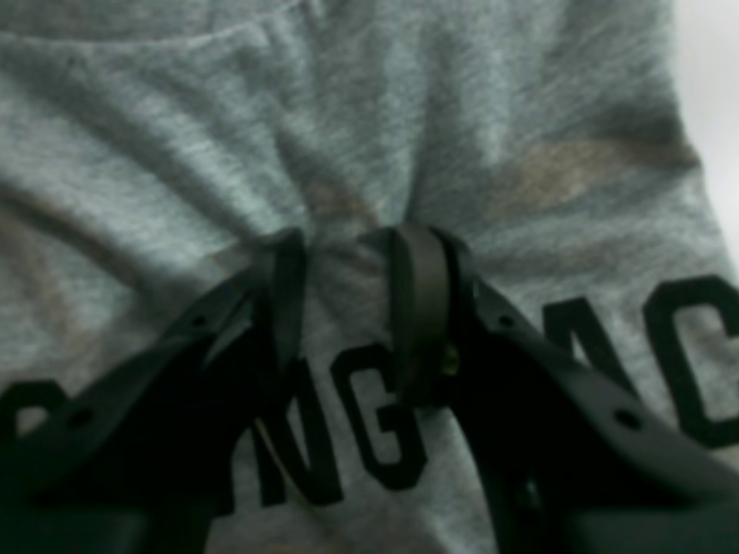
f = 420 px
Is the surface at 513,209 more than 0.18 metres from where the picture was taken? no
